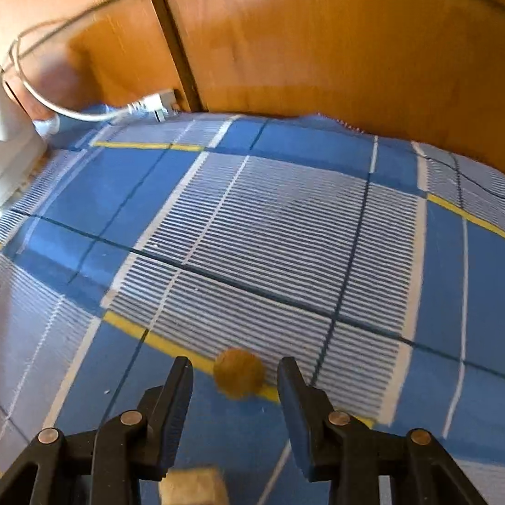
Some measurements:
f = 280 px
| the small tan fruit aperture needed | 0.026 m |
